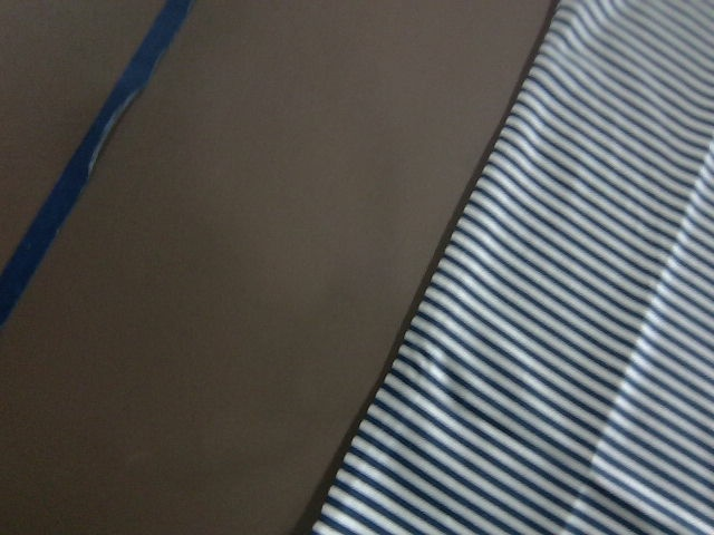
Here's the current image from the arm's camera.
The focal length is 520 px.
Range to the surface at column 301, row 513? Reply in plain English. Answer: 7.4 inches.
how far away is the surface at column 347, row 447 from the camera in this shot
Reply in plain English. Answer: Depth: 7.6 inches.
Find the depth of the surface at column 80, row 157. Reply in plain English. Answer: It's about 7.7 inches away.
